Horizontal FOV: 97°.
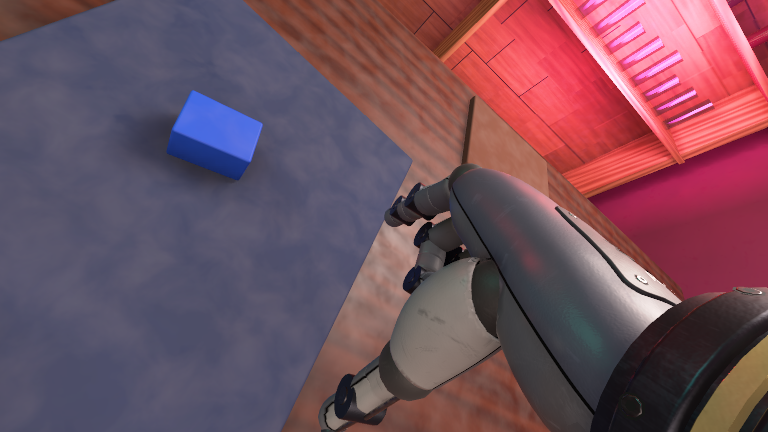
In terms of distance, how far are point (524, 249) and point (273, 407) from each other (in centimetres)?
35.3

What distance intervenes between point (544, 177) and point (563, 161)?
206.7cm

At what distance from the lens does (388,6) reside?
2.130 metres

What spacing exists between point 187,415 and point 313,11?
0.682 m

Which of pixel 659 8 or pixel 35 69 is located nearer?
pixel 35 69

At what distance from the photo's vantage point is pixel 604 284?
7.6 centimetres

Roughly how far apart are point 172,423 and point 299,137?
361 millimetres

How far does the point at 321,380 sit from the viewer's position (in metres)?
0.415

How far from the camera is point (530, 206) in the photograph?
10.3 cm

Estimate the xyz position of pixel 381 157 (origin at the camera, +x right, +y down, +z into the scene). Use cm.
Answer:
(-0.4, -10.0, 58.5)

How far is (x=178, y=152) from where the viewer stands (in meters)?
0.372

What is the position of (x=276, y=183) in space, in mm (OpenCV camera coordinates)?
(-140, -42, 445)

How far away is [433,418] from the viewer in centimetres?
48.9

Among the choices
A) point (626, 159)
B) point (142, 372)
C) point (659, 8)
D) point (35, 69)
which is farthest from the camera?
point (626, 159)

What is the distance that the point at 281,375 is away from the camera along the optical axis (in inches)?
14.32

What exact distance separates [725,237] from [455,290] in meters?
2.693

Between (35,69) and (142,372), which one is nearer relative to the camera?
(142,372)

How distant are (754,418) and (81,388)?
38.6 cm

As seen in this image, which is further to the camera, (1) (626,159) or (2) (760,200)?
(1) (626,159)

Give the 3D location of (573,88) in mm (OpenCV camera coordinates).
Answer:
(1264, -851, 2272)

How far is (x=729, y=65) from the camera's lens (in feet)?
6.442

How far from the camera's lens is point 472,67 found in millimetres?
2315

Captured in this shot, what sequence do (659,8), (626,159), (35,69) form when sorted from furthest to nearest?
(626,159) → (659,8) → (35,69)
